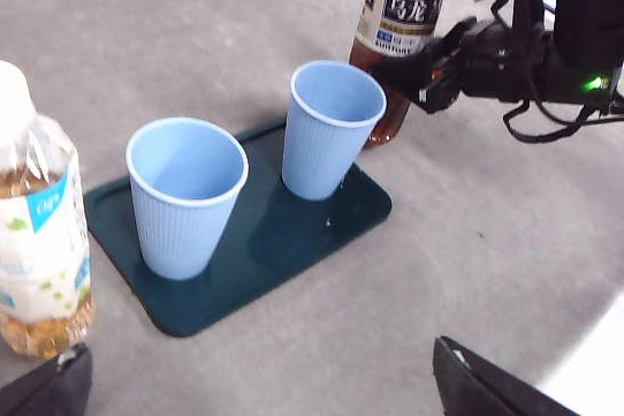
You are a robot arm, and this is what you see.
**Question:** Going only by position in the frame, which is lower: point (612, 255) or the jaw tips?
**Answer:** the jaw tips

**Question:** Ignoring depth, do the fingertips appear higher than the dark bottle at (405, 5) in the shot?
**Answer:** no

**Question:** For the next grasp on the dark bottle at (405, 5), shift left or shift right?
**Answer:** right

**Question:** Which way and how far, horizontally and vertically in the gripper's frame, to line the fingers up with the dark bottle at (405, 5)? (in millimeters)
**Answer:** 121 to the right and 94 up

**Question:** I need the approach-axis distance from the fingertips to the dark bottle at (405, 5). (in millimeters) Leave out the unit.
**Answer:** 386

